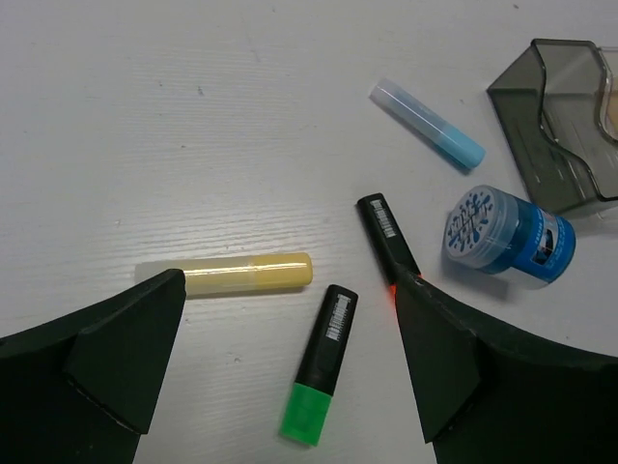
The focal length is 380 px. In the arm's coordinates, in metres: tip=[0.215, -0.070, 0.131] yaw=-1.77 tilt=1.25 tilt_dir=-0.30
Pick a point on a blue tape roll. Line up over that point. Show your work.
Blue tape roll: at (506, 236)
Spot straight below the gripper: (244, 318)
Gap right in the image ≈ 0.173 m
Gap up in the image ≈ 0.055 m
Image right, in the arm's axes = (cos(yaw), sin(yaw)) = (cos(-1.77), sin(-1.77)) = (-0.198, -0.980)
Image up, in the arm's axes = (-sin(yaw), cos(yaw)) = (0.980, -0.198)
Move = gap right × image right + gap up × image up = 0.173 × (-0.198, -0.980) + 0.055 × (0.980, -0.198) = (0.020, -0.180) m
Target = tip + move = (0.215, -0.070) + (0.020, -0.180) = (0.235, -0.250) m
Length of the move = √(0.020² + (-0.180)²) = 0.181 m
Already lined up (within 0.02 m)? 0.181 ≥ 0.02, so no
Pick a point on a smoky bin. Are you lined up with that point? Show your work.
Smoky bin: at (570, 125)
Spot straight below the gripper: (244, 318)
Gap right in the image ≈ 0.343 m
Gap up in the image ≈ 0.220 m
Image right, in the arm's axes = (cos(yaw), sin(yaw)) = (cos(-1.77), sin(-1.77)) = (-0.198, -0.980)
Image up, in the arm's axes = (-sin(yaw), cos(yaw)) = (0.980, -0.198)
Move = gap right × image right + gap up × image up = 0.343 × (-0.198, -0.980) + 0.220 × (0.980, -0.198) = (0.148, -0.380) m
Target = tip + move = (0.215, -0.070) + (0.148, -0.380) = (0.363, -0.450) m
Length of the move = √(0.148² + (-0.380)²) = 0.408 m
Lined up (within 0.02 m)? 0.408 ≥ 0.02, so no
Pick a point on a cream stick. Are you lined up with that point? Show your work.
Cream stick: at (237, 274)
Spot straight below the gripper: (244, 318)
Gap right in the image ≈ -0.009 m
Gap up in the image ≈ 0.027 m
Image right, in the arm's axes = (cos(yaw), sin(yaw)) = (cos(-1.77), sin(-1.77)) = (-0.198, -0.980)
Image up, in the arm's axes = (-sin(yaw), cos(yaw)) = (0.980, -0.198)
Move = gap right × image right + gap up × image up = -0.009 × (-0.198, -0.980) + 0.027 × (0.980, -0.198) = (0.028, 0.003) m
Target = tip + move = (0.215, -0.070) + (0.028, 0.003) = (0.243, -0.067) m
Length of the move = √(0.028² + 0.003²) = 0.028 m
Lined up (within 0.02 m)? 0.028 ≥ 0.02, so no
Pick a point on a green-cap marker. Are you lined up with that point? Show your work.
Green-cap marker: at (322, 362)
Spot straight below the gripper: (244, 318)
Gap right in the image ≈ 0.051 m
Gap up in the image ≈ -0.029 m
Image right, in the arm's axes = (cos(yaw), sin(yaw)) = (cos(-1.77), sin(-1.77)) = (-0.198, -0.980)
Image up, in the arm's axes = (-sin(yaw), cos(yaw)) = (0.980, -0.198)
Move = gap right × image right + gap up × image up = 0.051 × (-0.198, -0.980) + (-0.029) × (0.980, -0.198) = (-0.039, -0.044) m
Target = tip + move = (0.215, -0.070) + (-0.039, -0.044) = (0.176, -0.114) m
Length of the move = √((-0.039)² + (-0.044)²) = 0.059 m
Lined up (within 0.02 m)? 0.059 ≥ 0.02, so no
